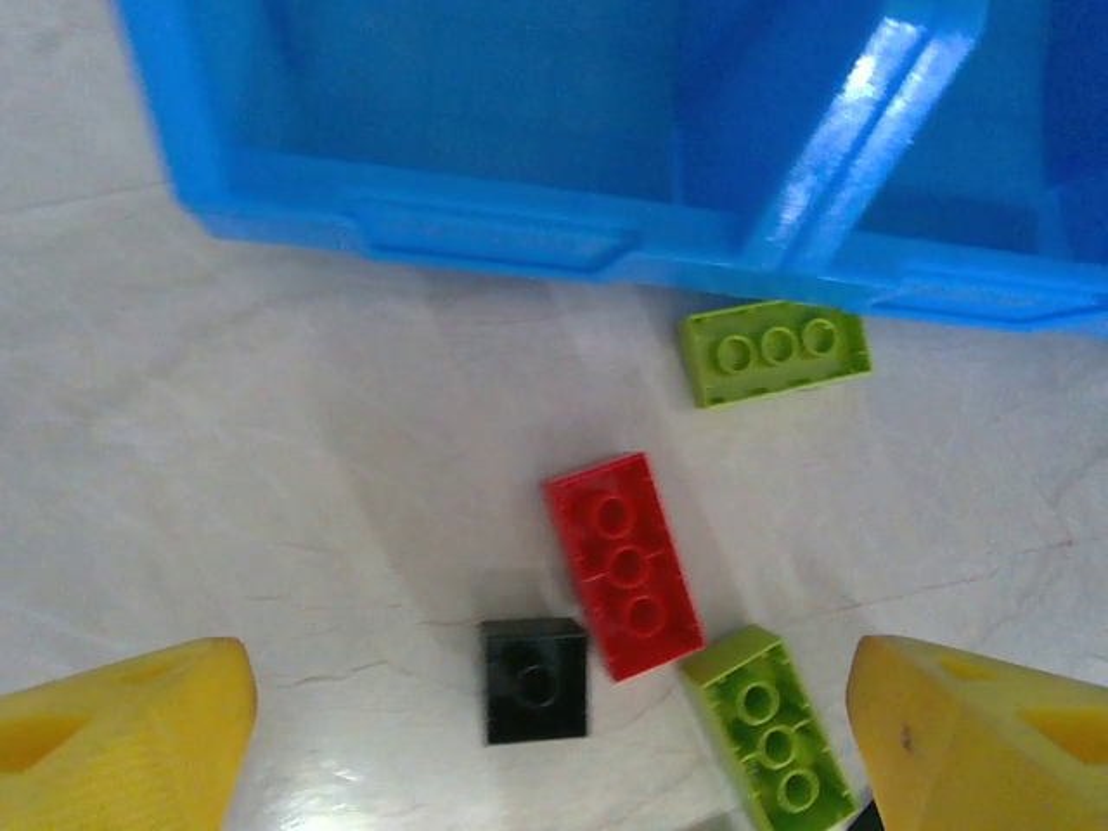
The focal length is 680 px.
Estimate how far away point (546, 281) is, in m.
0.23
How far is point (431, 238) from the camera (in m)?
0.17
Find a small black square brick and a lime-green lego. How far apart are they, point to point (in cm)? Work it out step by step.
Small black square brick: at (537, 658), depth ≈ 20.2 cm
Lime-green lego: at (745, 688), depth ≈ 21.3 cm
Offset across the image ≈ 6.7 cm
Depth offset = 21.3 - 20.2 = 1.1 cm
Straight-line distance = √(offset across the image² + depth offset²) = √(6.7² + 1.1²) = 6.8 cm
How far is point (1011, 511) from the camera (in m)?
0.26
